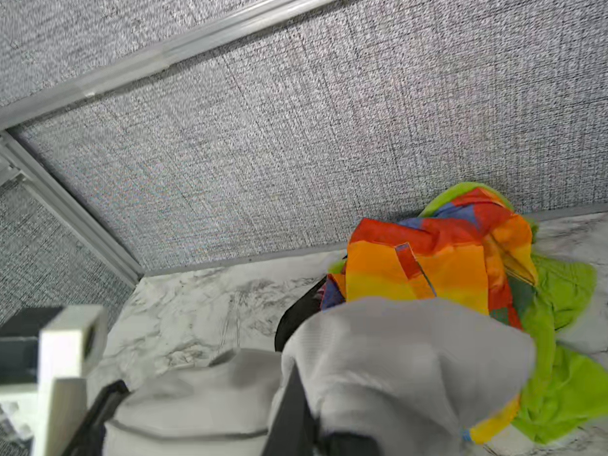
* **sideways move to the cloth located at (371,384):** Right by 1.3 centimetres.
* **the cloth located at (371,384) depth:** 7.6 centimetres.
